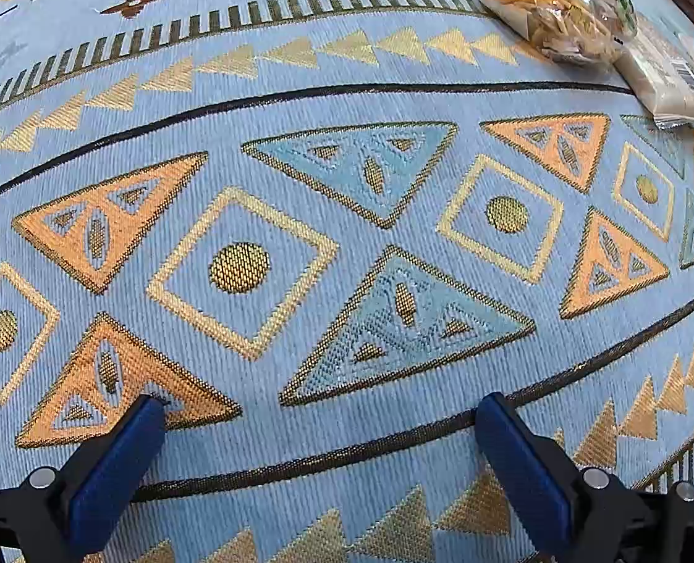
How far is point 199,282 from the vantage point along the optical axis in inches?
4.33

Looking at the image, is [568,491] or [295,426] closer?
[568,491]

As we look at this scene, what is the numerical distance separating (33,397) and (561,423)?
0.583 feet

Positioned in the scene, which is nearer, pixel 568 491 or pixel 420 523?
pixel 568 491

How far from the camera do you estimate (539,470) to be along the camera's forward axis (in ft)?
0.238

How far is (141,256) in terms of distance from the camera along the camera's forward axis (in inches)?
4.32

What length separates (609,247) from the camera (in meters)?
0.132

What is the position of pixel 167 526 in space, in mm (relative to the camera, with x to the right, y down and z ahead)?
(-52, 72, 87)

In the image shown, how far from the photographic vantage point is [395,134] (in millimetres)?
134

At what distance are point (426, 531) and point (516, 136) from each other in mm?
152

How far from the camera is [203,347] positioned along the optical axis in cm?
10.5

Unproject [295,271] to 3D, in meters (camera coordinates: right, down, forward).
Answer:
(-0.016, -0.003, 0.115)

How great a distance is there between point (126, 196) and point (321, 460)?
0.107m

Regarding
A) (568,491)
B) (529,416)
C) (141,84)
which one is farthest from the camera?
(141,84)

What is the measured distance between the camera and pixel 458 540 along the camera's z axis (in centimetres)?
9.4

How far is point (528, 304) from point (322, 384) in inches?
2.91

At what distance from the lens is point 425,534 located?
0.309 feet
